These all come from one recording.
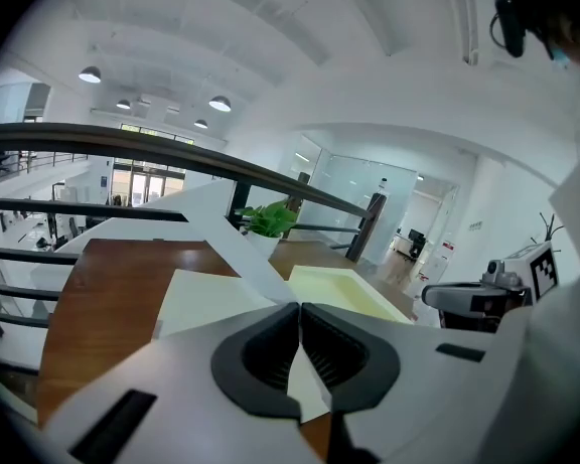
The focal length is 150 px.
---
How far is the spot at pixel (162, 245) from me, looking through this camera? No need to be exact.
37 cm.
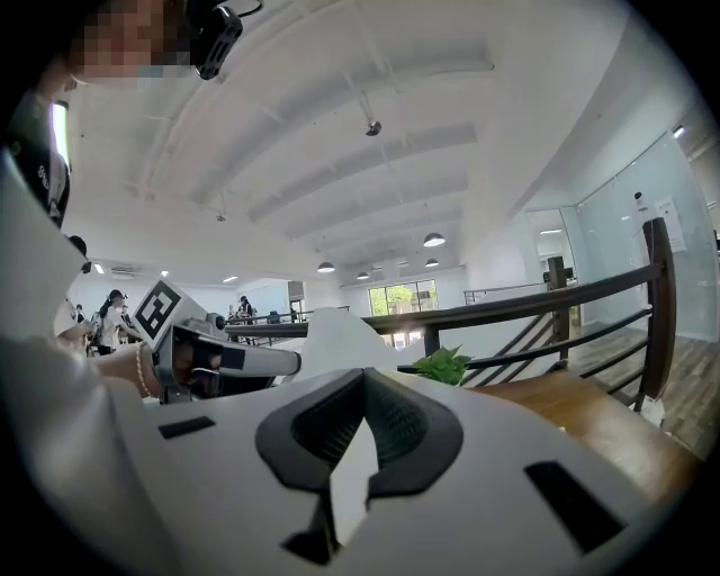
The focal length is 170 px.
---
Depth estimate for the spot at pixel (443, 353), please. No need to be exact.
41 cm.
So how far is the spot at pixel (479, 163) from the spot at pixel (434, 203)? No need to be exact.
158 cm.
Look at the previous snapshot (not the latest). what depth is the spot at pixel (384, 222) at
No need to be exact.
313 cm.
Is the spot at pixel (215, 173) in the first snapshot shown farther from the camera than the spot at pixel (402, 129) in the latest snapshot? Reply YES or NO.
NO.
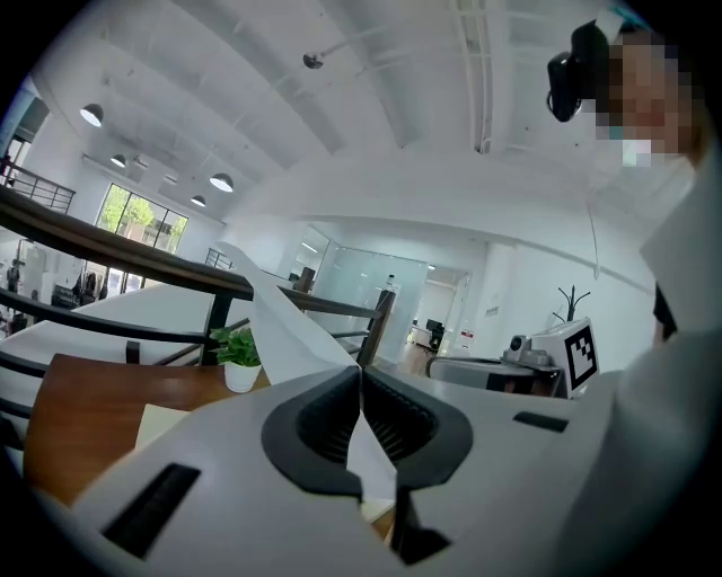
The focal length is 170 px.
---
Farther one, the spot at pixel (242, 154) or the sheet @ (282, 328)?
The spot at pixel (242, 154).
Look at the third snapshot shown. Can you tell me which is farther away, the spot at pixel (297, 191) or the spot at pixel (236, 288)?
The spot at pixel (297, 191).
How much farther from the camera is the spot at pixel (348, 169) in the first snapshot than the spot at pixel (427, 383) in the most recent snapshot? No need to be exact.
367 cm.
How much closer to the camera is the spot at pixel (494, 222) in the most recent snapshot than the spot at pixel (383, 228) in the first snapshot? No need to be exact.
167 cm.
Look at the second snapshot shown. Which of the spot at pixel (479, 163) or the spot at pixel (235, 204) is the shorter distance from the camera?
The spot at pixel (479, 163).
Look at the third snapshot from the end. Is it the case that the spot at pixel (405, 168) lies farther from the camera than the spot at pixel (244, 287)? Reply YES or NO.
YES.
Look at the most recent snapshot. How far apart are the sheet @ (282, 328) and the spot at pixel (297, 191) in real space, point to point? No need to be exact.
383 cm.
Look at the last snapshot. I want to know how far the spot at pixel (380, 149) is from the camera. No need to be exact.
244 cm.
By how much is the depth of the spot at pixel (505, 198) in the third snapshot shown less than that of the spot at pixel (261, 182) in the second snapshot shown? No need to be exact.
148 cm.
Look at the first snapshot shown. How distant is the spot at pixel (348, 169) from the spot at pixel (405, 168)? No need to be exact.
145 cm.
